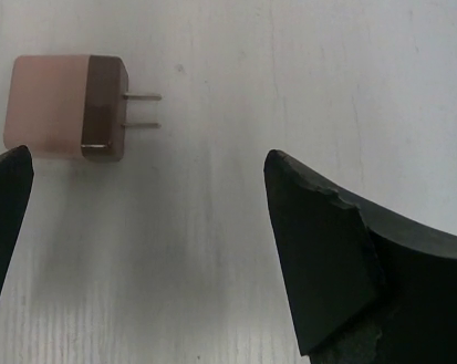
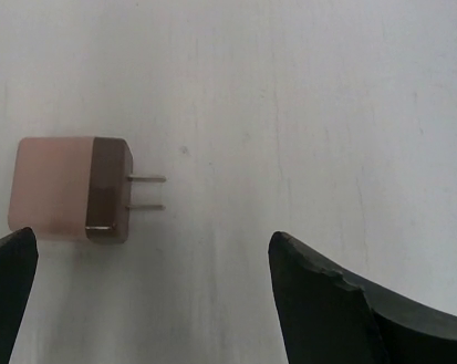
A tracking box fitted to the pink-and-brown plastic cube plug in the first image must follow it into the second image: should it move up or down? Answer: down
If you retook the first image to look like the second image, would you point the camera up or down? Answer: up
